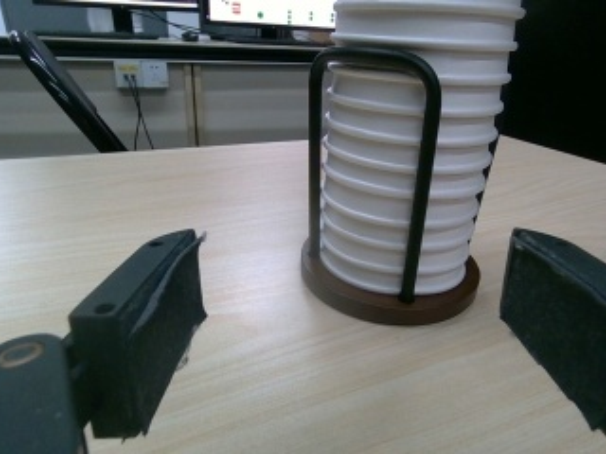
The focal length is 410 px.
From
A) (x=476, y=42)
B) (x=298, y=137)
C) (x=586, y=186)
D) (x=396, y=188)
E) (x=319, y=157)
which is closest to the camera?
(x=476, y=42)

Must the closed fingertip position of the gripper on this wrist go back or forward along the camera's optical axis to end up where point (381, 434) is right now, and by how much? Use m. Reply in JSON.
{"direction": "forward", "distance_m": 0.038}

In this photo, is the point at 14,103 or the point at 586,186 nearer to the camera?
the point at 586,186

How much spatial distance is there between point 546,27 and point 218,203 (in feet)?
2.612

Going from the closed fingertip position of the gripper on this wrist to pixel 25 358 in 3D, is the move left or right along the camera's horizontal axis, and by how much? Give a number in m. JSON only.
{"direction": "left", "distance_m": 0.053}

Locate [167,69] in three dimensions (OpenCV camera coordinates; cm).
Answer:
(-46.6, -54.5, 142.3)

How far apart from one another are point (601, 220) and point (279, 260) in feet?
0.932

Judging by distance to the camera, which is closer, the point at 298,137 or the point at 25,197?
the point at 25,197

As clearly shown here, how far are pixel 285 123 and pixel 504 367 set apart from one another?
5.325 feet

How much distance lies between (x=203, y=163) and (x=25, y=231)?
195 mm

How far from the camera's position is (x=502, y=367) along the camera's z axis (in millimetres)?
184

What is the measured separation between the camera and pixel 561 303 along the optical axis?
7.9 centimetres

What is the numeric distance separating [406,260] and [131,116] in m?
1.481

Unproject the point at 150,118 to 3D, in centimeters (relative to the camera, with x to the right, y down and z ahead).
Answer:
(-55.2, -39.5, 149.8)

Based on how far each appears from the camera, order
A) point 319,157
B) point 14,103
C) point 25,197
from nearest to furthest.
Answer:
point 319,157, point 25,197, point 14,103

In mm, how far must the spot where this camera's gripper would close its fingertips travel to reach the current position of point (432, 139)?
84

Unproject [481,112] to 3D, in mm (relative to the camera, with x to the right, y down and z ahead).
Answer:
(78, -50, 177)

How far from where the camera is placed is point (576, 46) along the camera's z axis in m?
0.747

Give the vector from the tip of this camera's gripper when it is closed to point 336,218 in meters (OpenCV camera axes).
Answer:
(0.006, -0.012, 0.102)

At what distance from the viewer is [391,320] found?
0.678 ft

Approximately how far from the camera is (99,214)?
1.044 ft

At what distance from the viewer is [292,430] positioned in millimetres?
152

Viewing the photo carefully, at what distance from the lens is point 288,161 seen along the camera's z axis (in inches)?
18.34

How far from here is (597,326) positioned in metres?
0.071

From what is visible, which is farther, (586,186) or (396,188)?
(586,186)

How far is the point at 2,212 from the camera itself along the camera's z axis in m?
0.316

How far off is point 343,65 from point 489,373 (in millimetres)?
153
